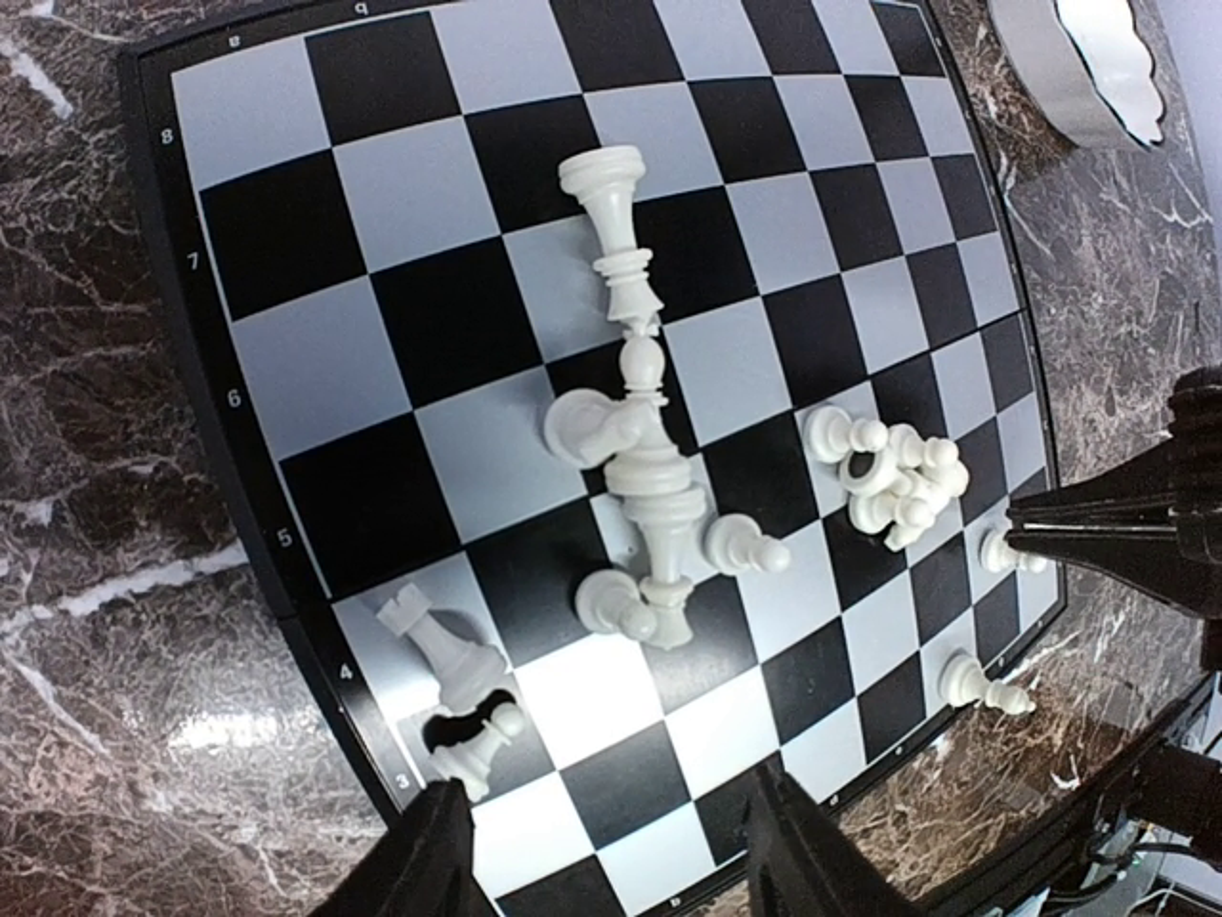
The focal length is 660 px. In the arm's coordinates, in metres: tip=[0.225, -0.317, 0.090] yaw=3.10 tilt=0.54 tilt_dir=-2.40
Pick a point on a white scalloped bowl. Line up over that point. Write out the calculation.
White scalloped bowl: at (1079, 58)
Spot straight below the gripper: (507, 680)
Gap right in the picture ≈ 0.245 m
Gap up in the picture ≈ 0.222 m
Picture right, in the arm's axes = (cos(yaw), sin(yaw)) = (cos(3.10), sin(3.10)) = (-0.999, 0.042)
Picture up, in the arm's axes = (-sin(yaw), cos(yaw)) = (-0.042, -0.999)
Move = gap right · picture right + gap up · picture up = 0.245 · (-0.999, 0.042) + 0.222 · (-0.042, -0.999) = (-0.254, -0.211) m
Target = tip + move = (0.225, -0.317) + (-0.254, -0.211) = (-0.029, -0.528) m
Distance to move = √((-0.254)² + (-0.211)²) = 0.330 m
Already lined up (within 0.02 m)? 0.330 ≥ 0.02, so no
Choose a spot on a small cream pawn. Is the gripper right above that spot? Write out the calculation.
Small cream pawn: at (833, 434)
Spot straight below the gripper: (507, 680)
Gap right in the picture ≈ 0.089 m
Gap up in the picture ≈ 0.056 m
Picture right, in the arm's axes = (cos(yaw), sin(yaw)) = (cos(3.10), sin(3.10)) = (-0.999, 0.042)
Picture up, in the arm's axes = (-sin(yaw), cos(yaw)) = (-0.042, -0.999)
Move = gap right · picture right + gap up · picture up = 0.089 · (-0.999, 0.042) + 0.056 · (-0.042, -0.999) = (-0.091, -0.052) m
Target = tip + move = (0.225, -0.317) + (-0.091, -0.052) = (0.134, -0.369) m
Distance to move = √((-0.091)² + (-0.052)²) = 0.105 m
Lined up (within 0.02 m)? 0.105 ≥ 0.02, so no
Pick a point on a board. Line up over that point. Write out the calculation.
Board: at (371, 247)
Spot straight below the gripper: (507, 680)
Gap right in the picture ≈ -0.028 m
Gap up in the picture ≈ 0.099 m
Picture right, in the arm's axes = (cos(yaw), sin(yaw)) = (cos(3.10), sin(3.10)) = (-0.999, 0.042)
Picture up, in the arm's axes = (-sin(yaw), cos(yaw)) = (-0.042, -0.999)
Move = gap right · picture right + gap up · picture up = -0.028 · (-0.999, 0.042) + 0.099 · (-0.042, -0.999) = (0.024, -0.100) m
Target = tip + move = (0.225, -0.317) + (0.024, -0.100) = (0.249, -0.417) m
Distance to move = √(0.024² + (-0.100)²) = 0.103 m
Already lined up (within 0.02 m)? 0.103 ≥ 0.02, so no
